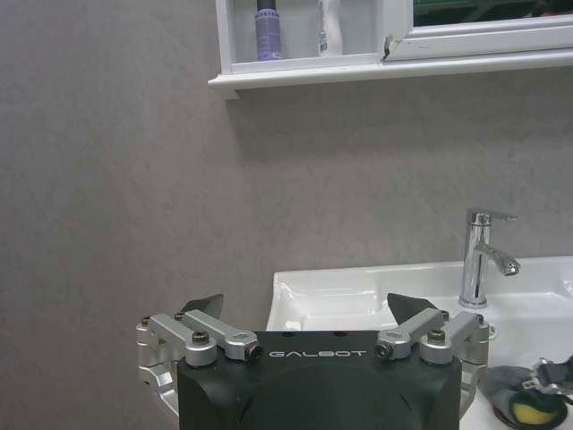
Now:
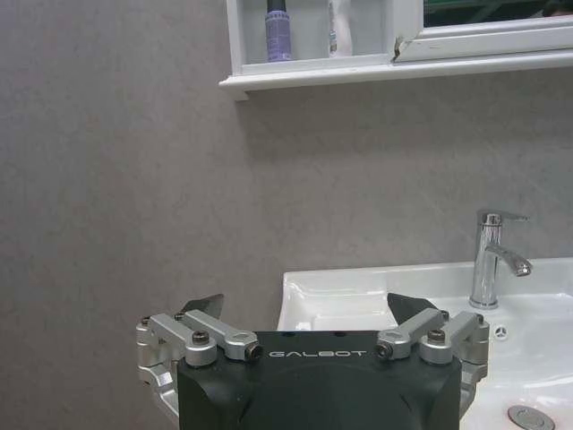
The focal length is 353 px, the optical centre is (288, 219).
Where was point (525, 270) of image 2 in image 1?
[513, 269]
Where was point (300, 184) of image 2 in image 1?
[291, 184]
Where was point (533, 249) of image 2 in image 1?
[521, 248]
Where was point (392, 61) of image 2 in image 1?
[382, 60]
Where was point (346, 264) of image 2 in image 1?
[338, 264]
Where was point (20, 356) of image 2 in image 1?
[8, 358]
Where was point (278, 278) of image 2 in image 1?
[270, 278]
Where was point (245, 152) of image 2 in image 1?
[236, 152]
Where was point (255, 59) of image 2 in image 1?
[245, 58]
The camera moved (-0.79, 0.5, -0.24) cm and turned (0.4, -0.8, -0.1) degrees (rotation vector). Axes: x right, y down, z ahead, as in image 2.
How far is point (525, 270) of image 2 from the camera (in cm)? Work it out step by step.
Match in image 1: (513, 269)
Lens distortion: small
With the camera's turn undone = (513, 269) rotated by (-0.4, 0.8, 0.1) degrees = (520, 272)
Parallax in x = 520 - 525 = -5 px, too small to triangulate
Depth by eye: about 54.4 cm
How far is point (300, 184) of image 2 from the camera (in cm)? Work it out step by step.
Match in image 1: (291, 184)
Lens distortion: small
With the camera's turn undone = (291, 184) rotated by (-0.4, 0.8, 0.1) degrees = (296, 186)
Parallax in x = 296 - 300 = -4 px, too small to triangulate
Depth by eye: about 72.2 cm
